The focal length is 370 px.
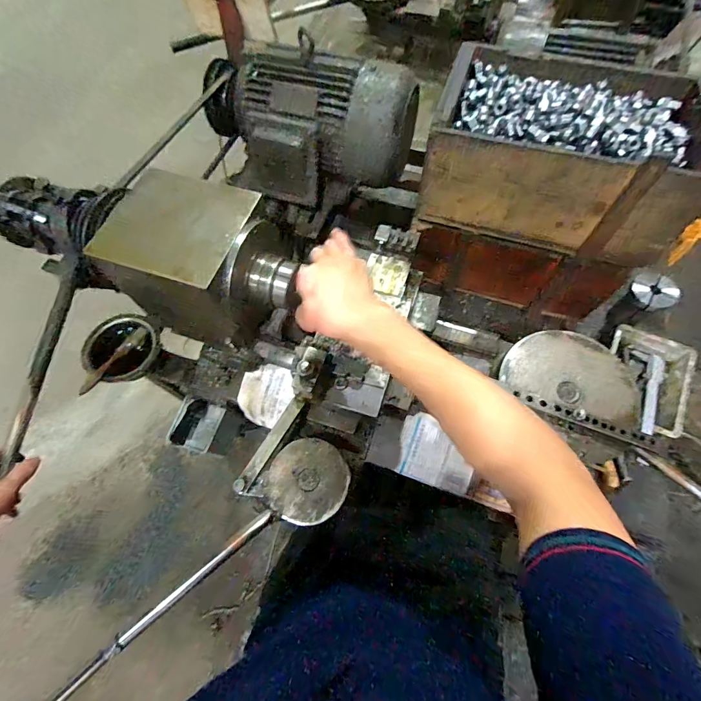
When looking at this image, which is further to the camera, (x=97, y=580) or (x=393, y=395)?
(x=97, y=580)

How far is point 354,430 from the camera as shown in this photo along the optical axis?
0.493 m

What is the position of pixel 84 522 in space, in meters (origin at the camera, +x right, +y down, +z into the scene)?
(-0.931, 0.602, 1.292)

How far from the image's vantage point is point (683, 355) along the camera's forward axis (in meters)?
0.637

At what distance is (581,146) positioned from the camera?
1.581 ft

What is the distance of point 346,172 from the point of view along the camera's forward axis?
2.259ft

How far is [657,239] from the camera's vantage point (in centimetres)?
51.1

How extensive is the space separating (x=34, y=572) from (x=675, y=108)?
6.574 ft

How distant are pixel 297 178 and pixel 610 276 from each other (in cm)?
56.6

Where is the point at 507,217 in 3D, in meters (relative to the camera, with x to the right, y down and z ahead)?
(0.236, -0.200, 0.555)

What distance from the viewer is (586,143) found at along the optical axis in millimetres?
477

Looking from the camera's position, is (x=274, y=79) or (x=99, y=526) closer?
(x=274, y=79)

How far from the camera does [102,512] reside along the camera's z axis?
51.51 inches

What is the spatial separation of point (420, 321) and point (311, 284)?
0.828 feet

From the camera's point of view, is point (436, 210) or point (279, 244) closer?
point (436, 210)

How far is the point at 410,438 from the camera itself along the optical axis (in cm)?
61.1

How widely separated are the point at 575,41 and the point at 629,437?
75.0 cm

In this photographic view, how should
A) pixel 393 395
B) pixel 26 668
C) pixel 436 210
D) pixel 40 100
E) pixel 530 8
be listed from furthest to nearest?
pixel 26 668 > pixel 530 8 > pixel 40 100 > pixel 436 210 > pixel 393 395

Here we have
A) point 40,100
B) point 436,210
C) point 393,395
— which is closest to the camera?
point 393,395

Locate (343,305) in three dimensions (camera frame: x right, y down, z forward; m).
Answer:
(-0.007, -0.044, 0.365)

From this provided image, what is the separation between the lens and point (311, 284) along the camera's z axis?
37.2 cm

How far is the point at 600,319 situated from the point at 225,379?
0.721 meters

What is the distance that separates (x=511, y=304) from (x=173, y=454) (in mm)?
1224
